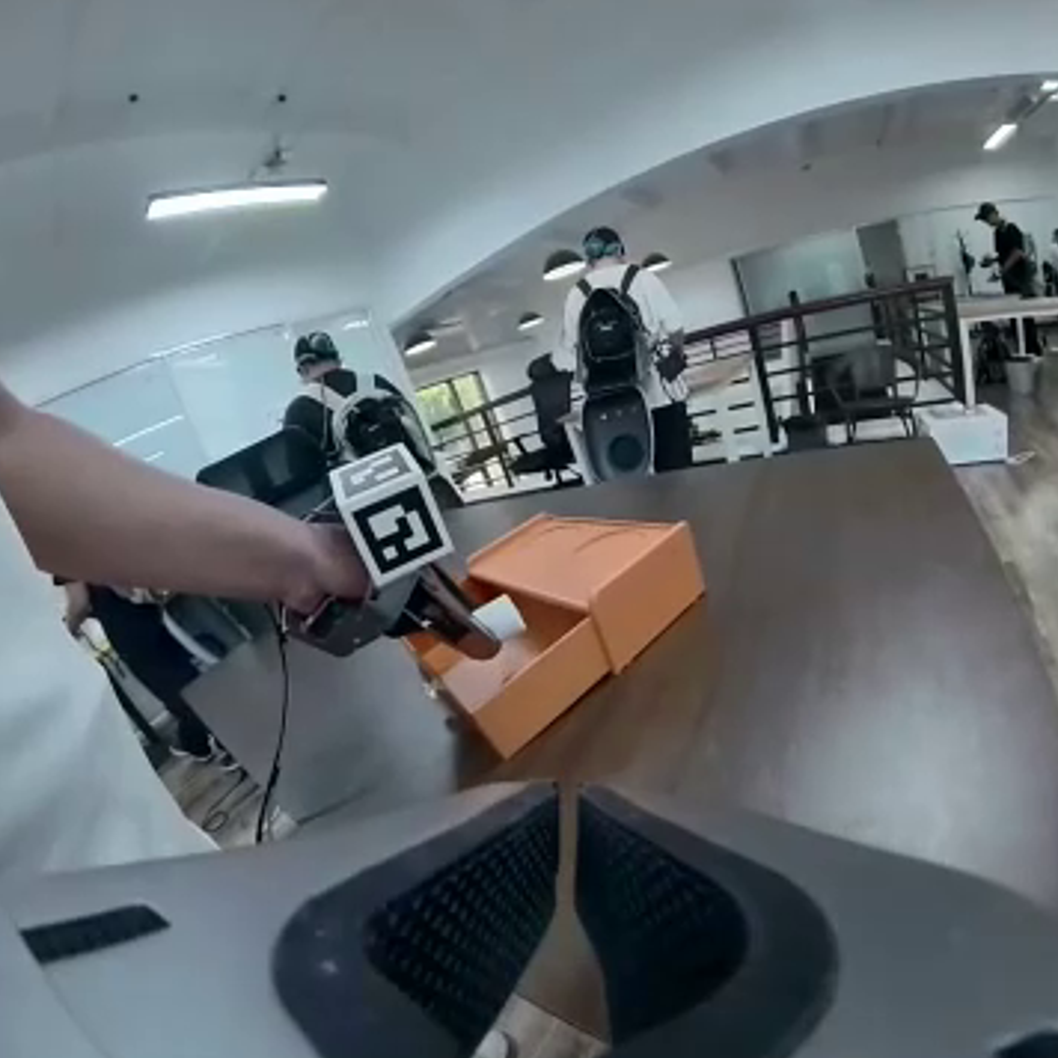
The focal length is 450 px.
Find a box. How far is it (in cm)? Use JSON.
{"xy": [595, 586], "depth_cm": 37.5}
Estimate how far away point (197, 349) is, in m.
3.00
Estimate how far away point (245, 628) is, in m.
0.99
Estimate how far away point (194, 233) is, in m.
2.65
